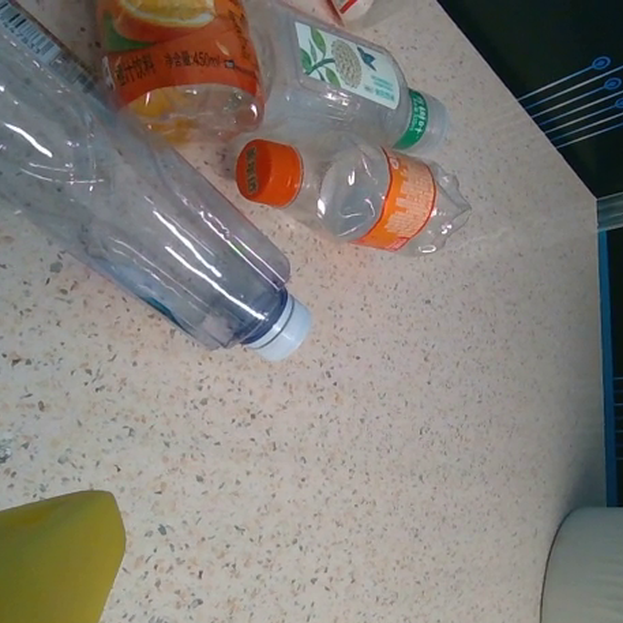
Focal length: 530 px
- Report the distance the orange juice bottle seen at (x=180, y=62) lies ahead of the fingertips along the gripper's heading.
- Approximately 0.152 m.
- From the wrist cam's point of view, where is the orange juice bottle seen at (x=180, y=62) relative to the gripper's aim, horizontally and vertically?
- Left: 0.077 m and up: 0.071 m.
